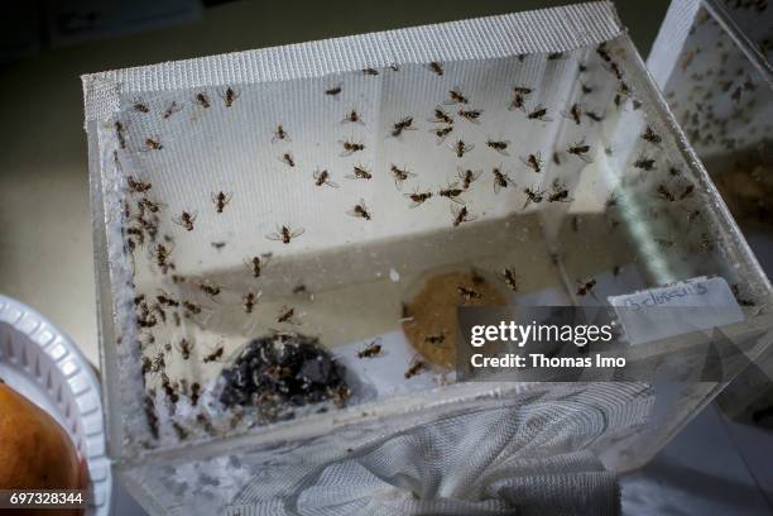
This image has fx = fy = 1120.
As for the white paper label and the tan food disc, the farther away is the tan food disc.
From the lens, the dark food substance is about four hundred eighty-nine millimetres away.
